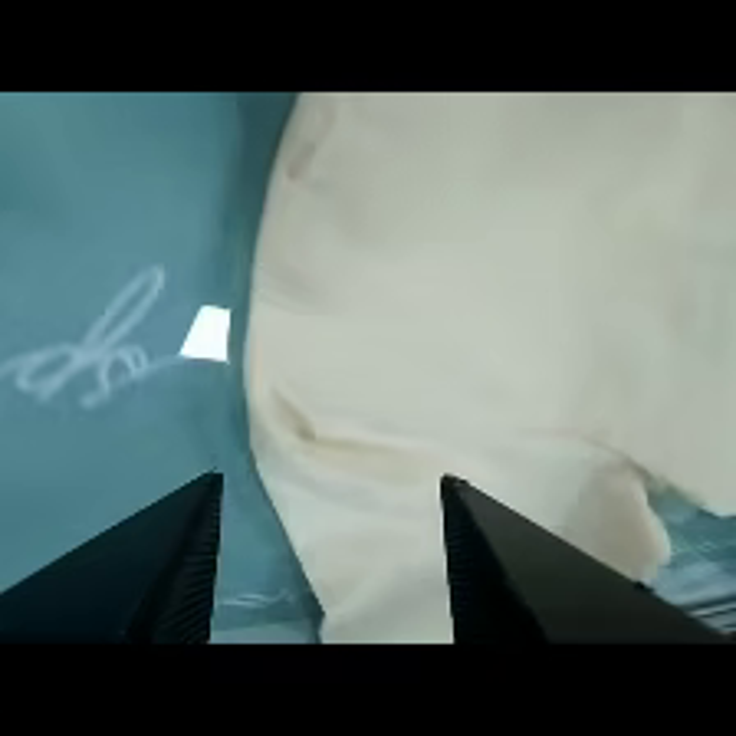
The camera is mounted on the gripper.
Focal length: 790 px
Input: Where along the depth axis is point 363,612, counting from the camera, in inches?
Output: 13.8 inches
Input: Less than 7 inches from the camera: is that where point 435,537 is?
Output: no
Input: Say which is nearer to the lens: point 415,570 or point 110,356.
Output: point 110,356
Input: What's the 3D distance point 435,537 to point 110,356, in inches?
Output: 6.9 inches
Input: Estimate the real-world distance between point 363,612 and point 415,570. [inches]
Output: 1.2 inches
Input: How far does the camera sit from point 215,415, in inches?
Output: 9.3 inches
Input: From this vantage point, how far off is point 731,169, in inches?
Output: 10.1 inches
